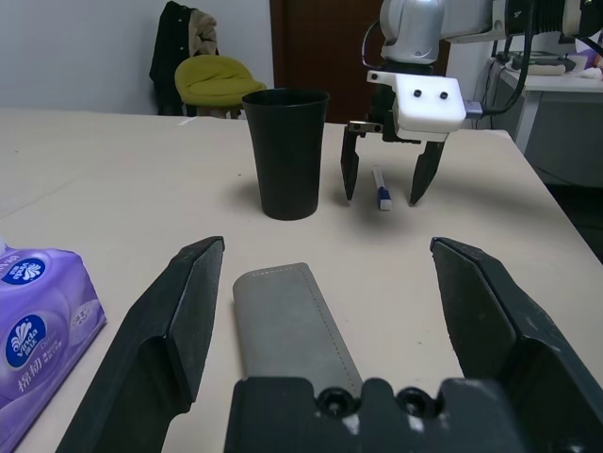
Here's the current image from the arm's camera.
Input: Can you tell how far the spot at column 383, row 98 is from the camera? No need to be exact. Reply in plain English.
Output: Measured from the camera, the spot at column 383, row 98 is 13 inches away.
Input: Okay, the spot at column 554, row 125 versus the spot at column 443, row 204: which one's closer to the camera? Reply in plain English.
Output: Of the spot at column 554, row 125 and the spot at column 443, row 204, the camera is closer to the spot at column 443, row 204.
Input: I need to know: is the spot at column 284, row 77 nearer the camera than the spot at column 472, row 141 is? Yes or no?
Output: no
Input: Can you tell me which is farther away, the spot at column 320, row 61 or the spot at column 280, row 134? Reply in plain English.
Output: Of the spot at column 320, row 61 and the spot at column 280, row 134, the camera is farther from the spot at column 320, row 61.
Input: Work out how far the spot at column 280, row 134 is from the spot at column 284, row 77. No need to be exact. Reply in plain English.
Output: Between the spot at column 280, row 134 and the spot at column 284, row 77, the distance is 77 inches.
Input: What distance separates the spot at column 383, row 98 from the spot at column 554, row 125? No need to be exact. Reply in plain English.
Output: The Euclidean distance from the spot at column 383, row 98 to the spot at column 554, row 125 measures 77 inches.
